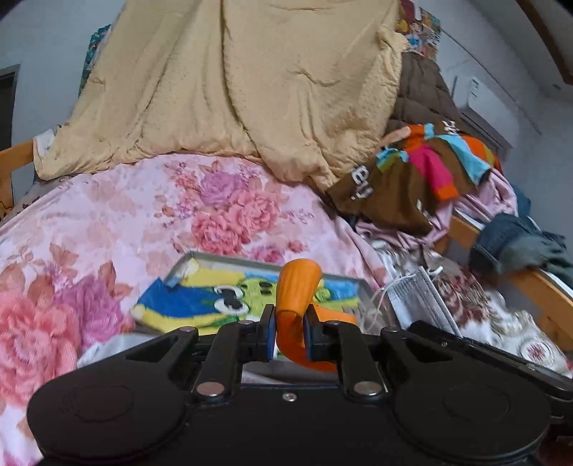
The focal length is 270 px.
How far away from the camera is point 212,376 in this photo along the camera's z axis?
64mm

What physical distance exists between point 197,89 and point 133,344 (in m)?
0.839

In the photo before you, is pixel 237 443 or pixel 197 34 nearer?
pixel 237 443

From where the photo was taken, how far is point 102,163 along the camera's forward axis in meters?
0.579

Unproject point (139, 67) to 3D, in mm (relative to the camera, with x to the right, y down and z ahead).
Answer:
(-569, -678, 720)

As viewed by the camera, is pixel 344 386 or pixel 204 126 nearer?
pixel 344 386

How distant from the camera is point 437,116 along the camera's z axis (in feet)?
2.542

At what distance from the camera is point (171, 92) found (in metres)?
0.702

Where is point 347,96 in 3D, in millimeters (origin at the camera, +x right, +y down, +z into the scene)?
(205, -532, 829)

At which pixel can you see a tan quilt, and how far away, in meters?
(233, 82), 0.800 meters

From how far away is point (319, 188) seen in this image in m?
0.779

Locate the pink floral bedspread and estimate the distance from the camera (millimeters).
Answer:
(107,222), 432 millimeters

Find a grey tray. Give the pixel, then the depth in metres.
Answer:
(201, 256), 0.497 metres

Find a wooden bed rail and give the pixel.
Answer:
(534, 283)

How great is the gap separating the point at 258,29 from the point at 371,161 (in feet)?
2.379

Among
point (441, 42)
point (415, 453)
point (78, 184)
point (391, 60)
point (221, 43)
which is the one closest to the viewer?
point (415, 453)

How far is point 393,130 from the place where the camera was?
77.7 cm

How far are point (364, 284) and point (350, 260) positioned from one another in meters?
0.104

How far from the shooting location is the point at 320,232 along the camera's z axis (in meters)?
0.710

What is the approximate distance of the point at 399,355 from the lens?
0.245 feet

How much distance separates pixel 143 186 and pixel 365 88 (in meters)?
0.744
